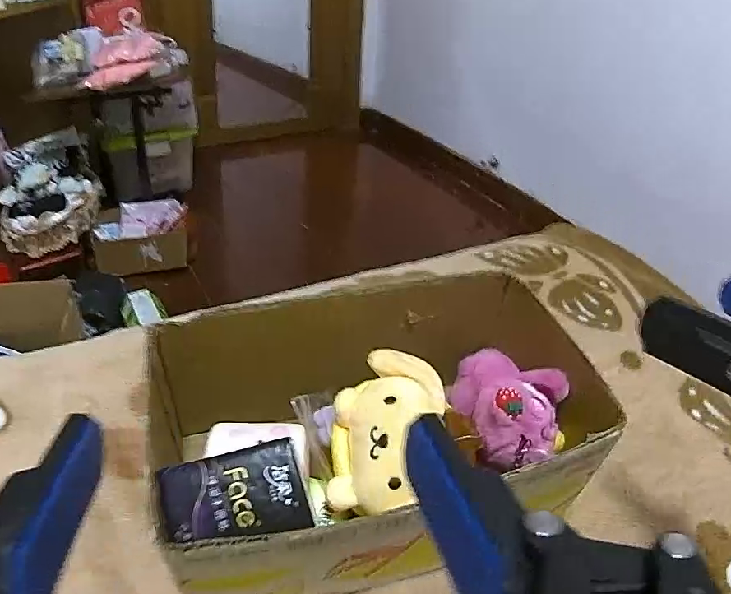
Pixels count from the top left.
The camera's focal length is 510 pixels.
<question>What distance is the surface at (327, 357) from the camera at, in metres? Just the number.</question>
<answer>0.328</answer>
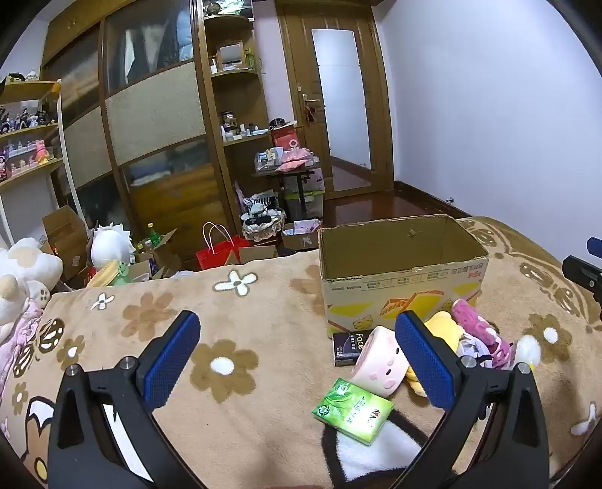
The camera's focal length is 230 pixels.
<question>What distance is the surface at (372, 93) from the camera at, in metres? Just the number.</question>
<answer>1.721</answer>
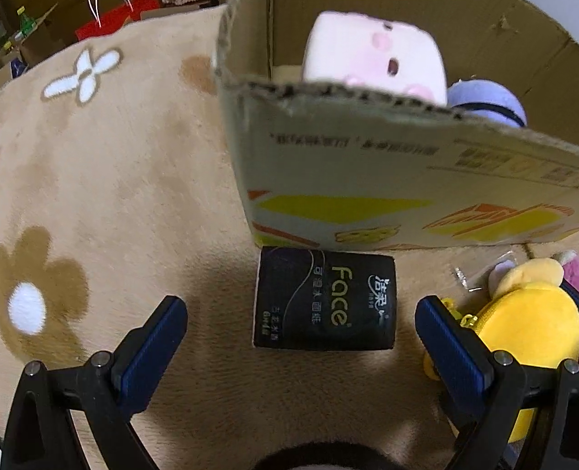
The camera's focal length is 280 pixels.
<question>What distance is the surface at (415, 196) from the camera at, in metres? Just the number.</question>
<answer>0.079</answer>
